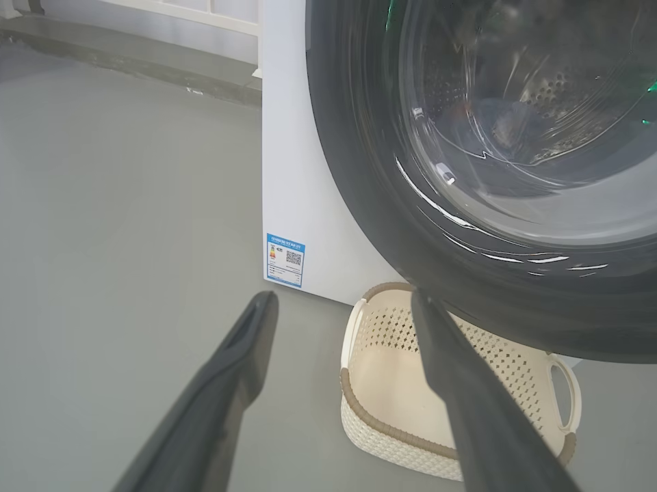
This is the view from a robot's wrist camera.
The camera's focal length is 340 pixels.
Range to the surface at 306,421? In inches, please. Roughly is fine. 17 in
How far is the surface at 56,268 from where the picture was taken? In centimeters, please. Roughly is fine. 56 cm
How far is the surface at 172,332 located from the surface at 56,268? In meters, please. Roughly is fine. 0.24 m
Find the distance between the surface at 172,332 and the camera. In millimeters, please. 509 mm
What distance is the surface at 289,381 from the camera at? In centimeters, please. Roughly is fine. 48 cm
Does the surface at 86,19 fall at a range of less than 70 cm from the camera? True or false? false
